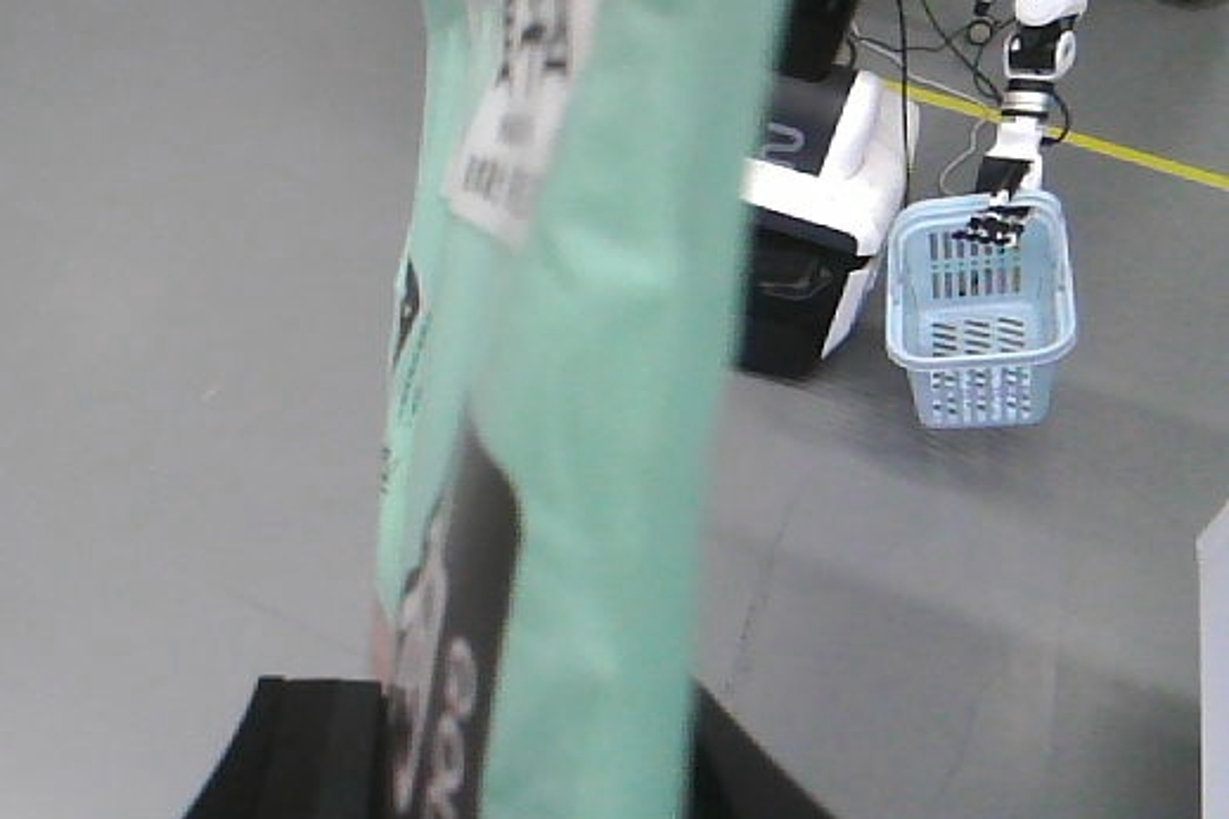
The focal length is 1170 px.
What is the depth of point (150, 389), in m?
1.709
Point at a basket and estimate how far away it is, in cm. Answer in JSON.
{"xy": [979, 313], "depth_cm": 175.4}
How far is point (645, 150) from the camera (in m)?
0.076
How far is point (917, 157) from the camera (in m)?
2.375
